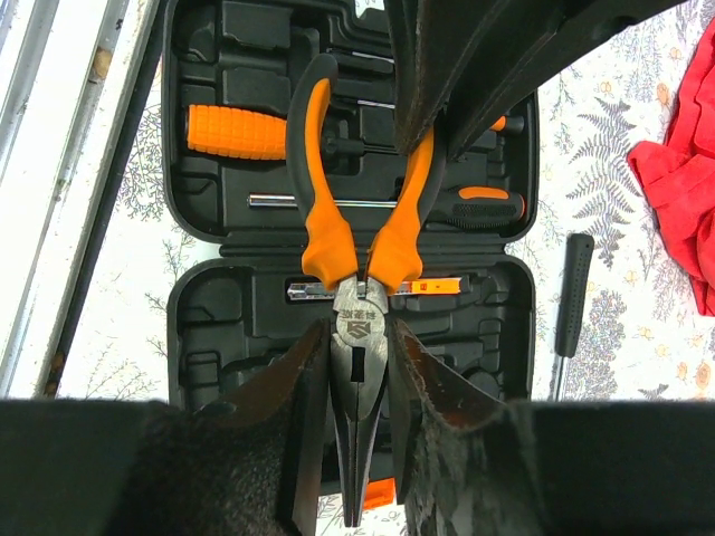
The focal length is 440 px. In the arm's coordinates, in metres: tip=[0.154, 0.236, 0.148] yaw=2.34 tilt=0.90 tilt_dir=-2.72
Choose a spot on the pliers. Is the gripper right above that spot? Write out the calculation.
Pliers: at (359, 346)
Going straight down, the gripper lands at: (359, 327)
Error right in the picture ≈ -0.005 m
Error up in the picture ≈ -0.004 m
Picture right, in the arm's axes = (cos(yaw), sin(yaw)) = (cos(2.34), sin(2.34)) = (-0.696, 0.718)
Picture up, in the arm's axes = (-sin(yaw), cos(yaw)) = (-0.718, -0.696)
Move = error right × picture right + error up × picture up = -0.005 × (-0.696, 0.718) + (-0.004) × (-0.718, -0.696) = (0.006, -0.001) m
Goal = tip + move = (0.154, 0.236) + (0.006, -0.001) = (0.160, 0.235) m
Distance to move = √(0.006² + (-0.001)²) = 0.006 m
Lined up (within 0.02 m)? 0.006 < 0.02, so yes
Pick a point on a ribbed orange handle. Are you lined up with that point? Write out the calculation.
Ribbed orange handle: at (221, 131)
Going straight down, the gripper lands at: (359, 327)
Error right in the picture ≈ -0.035 m
Error up in the picture ≈ 0.091 m
Picture right, in the arm's axes = (cos(yaw), sin(yaw)) = (cos(2.34), sin(2.34)) = (-0.696, 0.718)
Picture up, in the arm's axes = (-sin(yaw), cos(yaw)) = (-0.718, -0.696)
Move = error right × picture right + error up × picture up = -0.035 × (-0.696, 0.718) + 0.091 × (-0.718, -0.696) = (-0.041, -0.088) m
Goal = tip + move = (0.154, 0.236) + (-0.041, -0.088) = (0.113, 0.148) m
Distance to move = √((-0.041)² + (-0.088)²) = 0.097 m
Lined up (within 0.02 m)? 0.097 ≥ 0.02, so no
